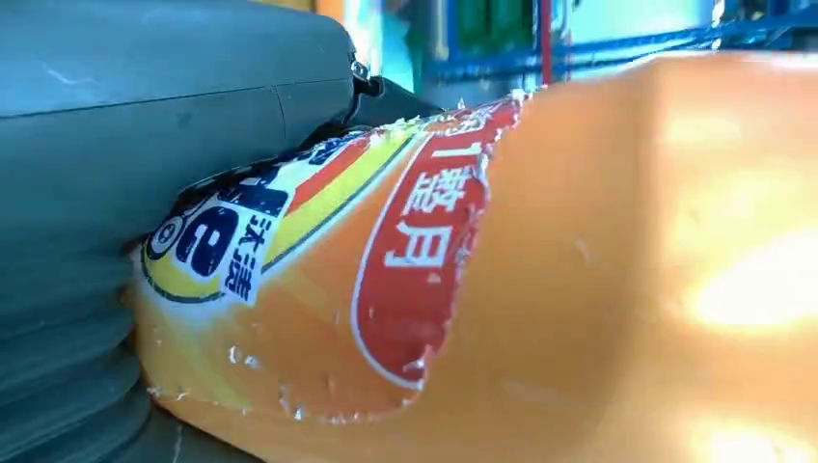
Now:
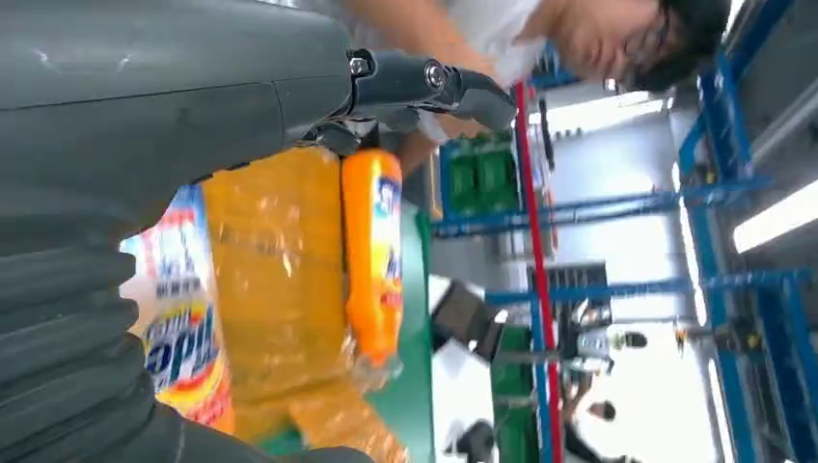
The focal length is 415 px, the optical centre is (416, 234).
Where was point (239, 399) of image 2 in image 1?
hidden
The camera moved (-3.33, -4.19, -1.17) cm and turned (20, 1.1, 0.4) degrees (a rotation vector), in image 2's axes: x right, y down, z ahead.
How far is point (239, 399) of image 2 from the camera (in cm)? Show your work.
Match in image 1: hidden, so can't triangulate
Depth by eye ≈ 36.3 cm
